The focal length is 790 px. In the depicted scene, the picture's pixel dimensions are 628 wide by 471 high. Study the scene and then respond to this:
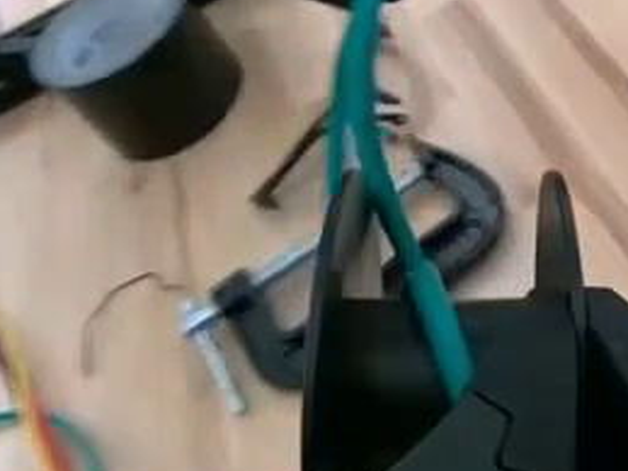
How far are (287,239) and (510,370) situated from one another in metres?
0.38

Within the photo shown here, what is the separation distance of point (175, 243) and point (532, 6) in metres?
0.26

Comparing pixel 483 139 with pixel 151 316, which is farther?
pixel 151 316

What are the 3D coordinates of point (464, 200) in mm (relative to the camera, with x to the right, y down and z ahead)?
(77, -18, 396)

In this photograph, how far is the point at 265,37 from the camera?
1.900ft

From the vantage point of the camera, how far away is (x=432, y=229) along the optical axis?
397 millimetres

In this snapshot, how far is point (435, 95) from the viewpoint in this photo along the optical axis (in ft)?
1.54

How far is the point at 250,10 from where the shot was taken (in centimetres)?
60.6

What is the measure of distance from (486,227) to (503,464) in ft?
1.09

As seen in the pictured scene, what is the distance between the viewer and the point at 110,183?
559 millimetres

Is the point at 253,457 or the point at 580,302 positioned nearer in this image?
the point at 580,302

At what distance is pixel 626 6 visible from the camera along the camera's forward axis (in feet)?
1.43

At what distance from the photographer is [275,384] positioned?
39.4 centimetres

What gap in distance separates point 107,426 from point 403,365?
14.08 inches

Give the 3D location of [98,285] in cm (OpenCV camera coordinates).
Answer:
(-12.3, 2.9, 50.5)

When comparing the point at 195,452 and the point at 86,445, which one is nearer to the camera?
the point at 195,452

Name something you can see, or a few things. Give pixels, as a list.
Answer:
- thin green strand (357,66)

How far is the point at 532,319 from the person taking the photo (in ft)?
0.29
